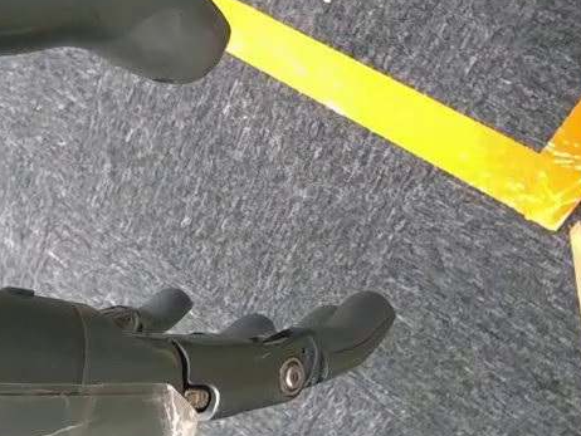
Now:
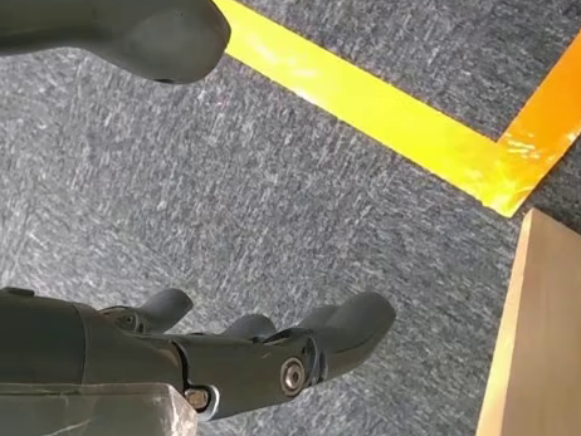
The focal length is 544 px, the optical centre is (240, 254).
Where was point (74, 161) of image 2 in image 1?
[95, 178]
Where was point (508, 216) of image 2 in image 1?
[553, 230]
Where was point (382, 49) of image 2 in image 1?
[416, 59]
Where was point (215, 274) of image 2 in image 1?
[242, 292]
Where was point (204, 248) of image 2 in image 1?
[230, 265]
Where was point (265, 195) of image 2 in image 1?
[294, 210]
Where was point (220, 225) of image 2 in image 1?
[247, 242]
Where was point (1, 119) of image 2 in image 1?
[20, 137]
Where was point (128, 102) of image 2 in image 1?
[150, 117]
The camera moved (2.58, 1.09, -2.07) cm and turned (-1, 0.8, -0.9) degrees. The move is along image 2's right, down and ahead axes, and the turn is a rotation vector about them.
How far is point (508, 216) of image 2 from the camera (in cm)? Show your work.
Same point in image 1: (553, 230)
Lens distortion: small
With the camera's turn undone = (553, 230) rotated by (1, -0.8, 0.9) degrees = (544, 226)
Disparity in x = 544 - 508 = 36 px
Pixels from centre = 544 - 240 = 304 px
Depth = (focal length * move right - pixels from centre * move ahead) / disparity = (544 * 2.58 - 304 * (-2.07)) / 36 = (1403.52 - (-629.28)) / 36 = 2032.8 / 36 = 56.5 cm
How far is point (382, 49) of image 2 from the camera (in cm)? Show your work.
Same point in image 1: (416, 59)
Lens distortion: small
With the camera's turn undone = (416, 59) rotated by (1, -0.8, 0.9) degrees = (412, 52)
Disparity in x = 412 - 382 = 30 px
Pixels from centre = 412 - 240 = 172 px
Depth = (focal length * move right - pixels from centre * move ahead) / disparity = (544 * 2.58 - 172 * (-2.07)) / 30 = (1403.52 - (-356.04)) / 30 = 1759.56 / 30 = 58.7 cm
